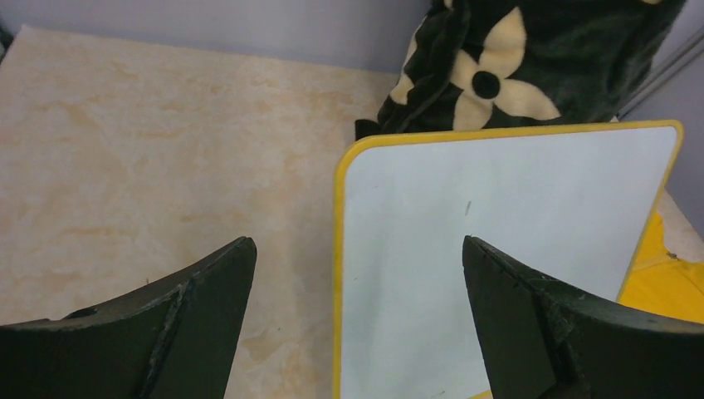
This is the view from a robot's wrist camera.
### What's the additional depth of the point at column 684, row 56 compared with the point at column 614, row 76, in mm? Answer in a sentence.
From the viewpoint, the point at column 684, row 56 is farther than the point at column 614, row 76 by approximately 336mm.

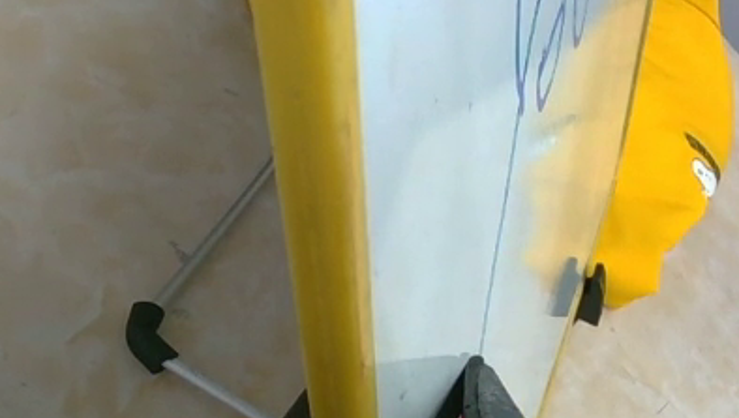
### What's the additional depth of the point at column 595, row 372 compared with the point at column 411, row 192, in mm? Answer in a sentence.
From the viewpoint, the point at column 595, row 372 is farther than the point at column 411, row 192 by approximately 307mm.

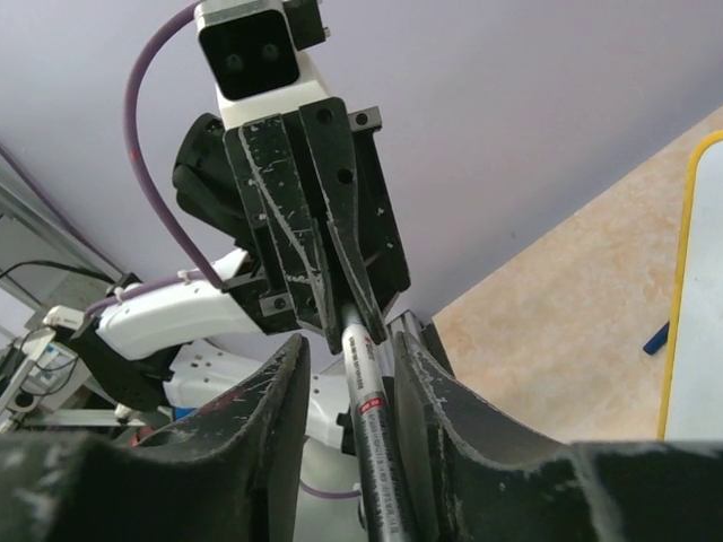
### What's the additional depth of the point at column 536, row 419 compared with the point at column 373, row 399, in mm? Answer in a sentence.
From the viewpoint, the point at column 536, row 419 is farther than the point at column 373, row 399 by approximately 401mm.

